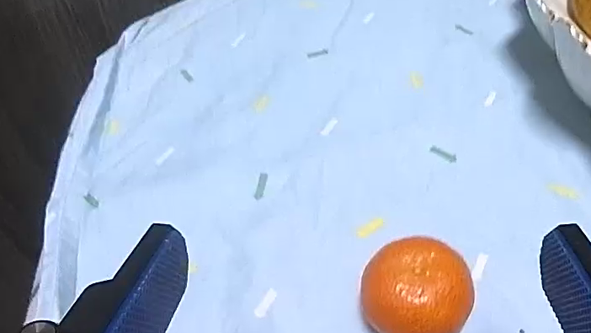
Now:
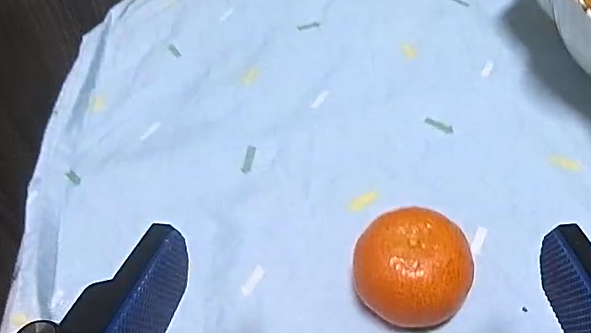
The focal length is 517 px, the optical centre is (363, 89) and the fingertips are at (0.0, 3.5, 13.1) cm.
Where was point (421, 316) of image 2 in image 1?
out of view
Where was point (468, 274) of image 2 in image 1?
[468, 299]
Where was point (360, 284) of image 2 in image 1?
[367, 308]
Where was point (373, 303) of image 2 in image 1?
[380, 326]
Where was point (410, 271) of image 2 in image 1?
[414, 297]
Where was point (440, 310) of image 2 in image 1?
out of view
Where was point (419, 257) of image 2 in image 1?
[423, 284]
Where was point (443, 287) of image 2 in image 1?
[445, 311]
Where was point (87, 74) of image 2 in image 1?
[102, 97]
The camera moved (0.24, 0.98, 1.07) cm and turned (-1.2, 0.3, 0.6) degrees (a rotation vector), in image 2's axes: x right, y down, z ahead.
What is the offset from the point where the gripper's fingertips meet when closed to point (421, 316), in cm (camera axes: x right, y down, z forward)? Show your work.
Match in image 1: out of view, so can't triangulate
Depth by eye ≈ 16.9 cm
Right of the camera ≈ 2.0 cm
Down from the camera ≈ 8.0 cm
From the fingertips = (right, down, depth) - fingertips = (2.0, 8.0, 16.9) - (0.0, 3.5, 13.1) = (2.0, 4.5, 3.8) cm
Would the fingertips close on that exact spot? no
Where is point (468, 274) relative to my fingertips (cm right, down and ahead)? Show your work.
Match in image 1: (468, 299)
Lens distortion: too large to triangulate
Depth by eye ≈ 17.7 cm
Right of the camera ≈ 3.8 cm
Down from the camera ≈ 6.7 cm
From the fingertips = (right, down, depth) - fingertips = (3.8, 6.7, 17.7) - (0.0, 3.5, 13.1) = (3.8, 3.2, 4.6) cm
Would the fingertips close on that exact spot? no
